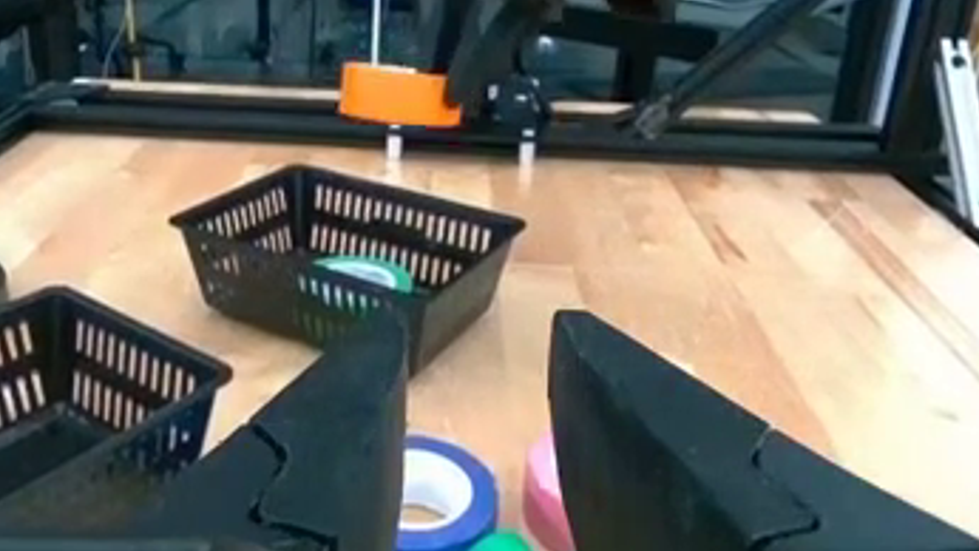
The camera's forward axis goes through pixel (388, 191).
**Tell me where the blue roll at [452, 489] is, measured from the fingertips: x, y, z in m, camera axes x forward, y right, z down.**
(0.235, 0.014, 0.092)

